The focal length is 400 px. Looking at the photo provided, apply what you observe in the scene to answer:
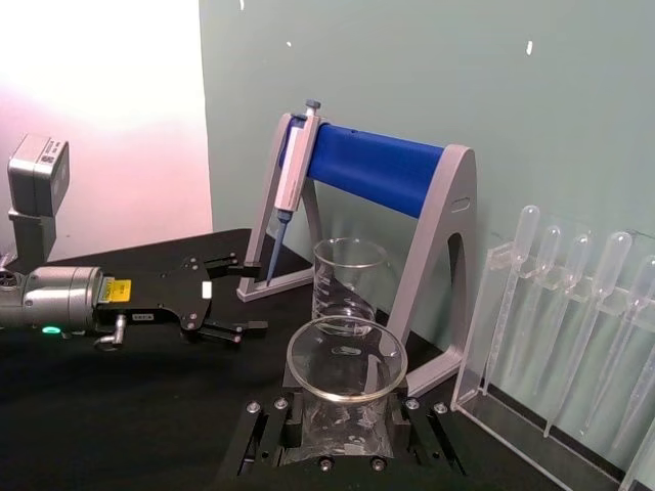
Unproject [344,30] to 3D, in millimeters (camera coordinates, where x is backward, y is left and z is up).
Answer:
(-569, -27, 307)

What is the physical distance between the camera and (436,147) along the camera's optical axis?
376 millimetres

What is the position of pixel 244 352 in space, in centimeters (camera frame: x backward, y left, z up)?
(-49.9, 10.0, -13.2)

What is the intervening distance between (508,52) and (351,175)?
0.642 ft

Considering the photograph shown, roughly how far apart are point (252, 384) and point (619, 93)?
44.2cm

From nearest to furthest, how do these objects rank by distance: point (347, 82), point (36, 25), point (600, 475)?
point (600, 475)
point (347, 82)
point (36, 25)

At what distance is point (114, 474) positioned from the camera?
339 mm

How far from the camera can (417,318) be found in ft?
1.835

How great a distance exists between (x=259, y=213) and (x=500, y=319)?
35.1 cm

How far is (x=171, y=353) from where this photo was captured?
1.602 feet

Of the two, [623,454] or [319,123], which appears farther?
[319,123]

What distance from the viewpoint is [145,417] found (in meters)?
0.396

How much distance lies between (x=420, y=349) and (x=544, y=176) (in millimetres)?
265

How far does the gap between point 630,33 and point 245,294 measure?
1.721ft

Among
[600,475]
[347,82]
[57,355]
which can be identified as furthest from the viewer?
[347,82]

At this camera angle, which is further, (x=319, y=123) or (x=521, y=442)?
(x=319, y=123)

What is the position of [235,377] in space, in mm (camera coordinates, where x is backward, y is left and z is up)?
(-457, 101, -150)

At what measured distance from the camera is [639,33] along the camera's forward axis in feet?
1.003

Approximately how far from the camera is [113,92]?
0.909 m

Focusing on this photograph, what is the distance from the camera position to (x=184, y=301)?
36.9 cm

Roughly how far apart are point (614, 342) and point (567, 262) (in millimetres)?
94

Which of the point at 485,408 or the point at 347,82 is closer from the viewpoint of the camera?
the point at 485,408

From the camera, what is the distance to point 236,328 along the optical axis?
0.364 meters
